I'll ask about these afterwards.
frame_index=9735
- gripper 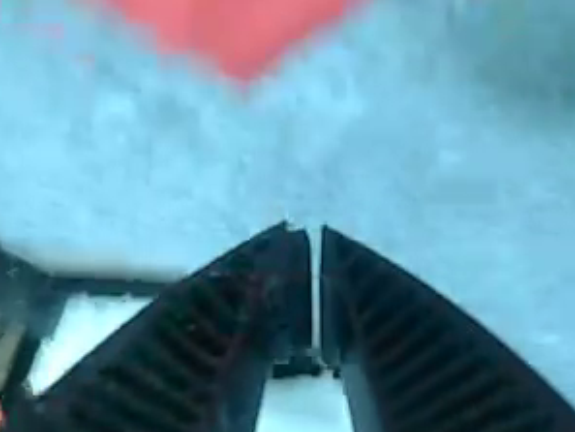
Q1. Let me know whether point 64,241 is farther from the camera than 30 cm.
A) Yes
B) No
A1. B) No

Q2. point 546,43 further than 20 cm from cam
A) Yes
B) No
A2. B) No

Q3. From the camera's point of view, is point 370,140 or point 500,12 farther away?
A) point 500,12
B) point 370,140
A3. B) point 370,140

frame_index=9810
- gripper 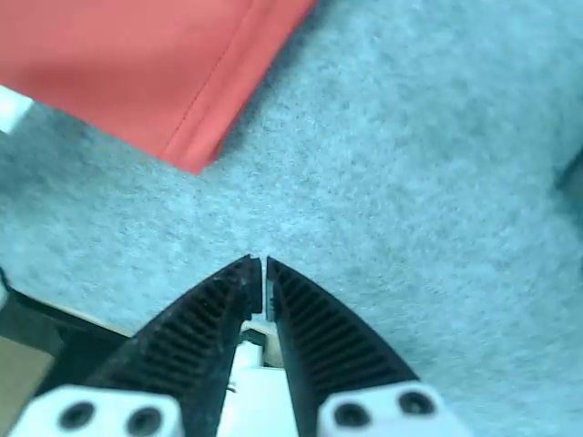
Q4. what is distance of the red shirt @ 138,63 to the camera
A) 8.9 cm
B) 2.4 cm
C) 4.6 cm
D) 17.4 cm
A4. D) 17.4 cm

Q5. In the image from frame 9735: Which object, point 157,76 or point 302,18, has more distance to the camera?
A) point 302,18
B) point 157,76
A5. B) point 157,76

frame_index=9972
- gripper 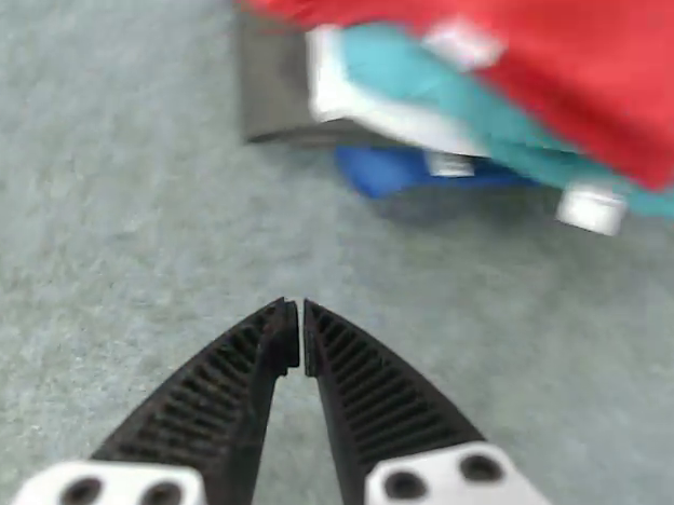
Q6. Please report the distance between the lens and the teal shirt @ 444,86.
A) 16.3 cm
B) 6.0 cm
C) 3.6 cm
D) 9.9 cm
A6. A) 16.3 cm

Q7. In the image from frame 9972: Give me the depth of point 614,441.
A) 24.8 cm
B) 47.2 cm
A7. A) 24.8 cm

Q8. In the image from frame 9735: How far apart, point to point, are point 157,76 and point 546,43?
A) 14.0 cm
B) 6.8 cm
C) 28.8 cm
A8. B) 6.8 cm

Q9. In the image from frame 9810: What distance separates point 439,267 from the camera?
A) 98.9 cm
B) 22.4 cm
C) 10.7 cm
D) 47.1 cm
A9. B) 22.4 cm

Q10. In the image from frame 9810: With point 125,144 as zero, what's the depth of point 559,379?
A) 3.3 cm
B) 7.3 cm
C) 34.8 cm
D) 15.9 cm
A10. B) 7.3 cm

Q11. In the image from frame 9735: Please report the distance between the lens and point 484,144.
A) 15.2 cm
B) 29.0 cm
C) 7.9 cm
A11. A) 15.2 cm

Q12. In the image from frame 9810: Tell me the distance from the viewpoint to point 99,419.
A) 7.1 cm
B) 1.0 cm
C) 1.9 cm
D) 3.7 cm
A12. A) 7.1 cm

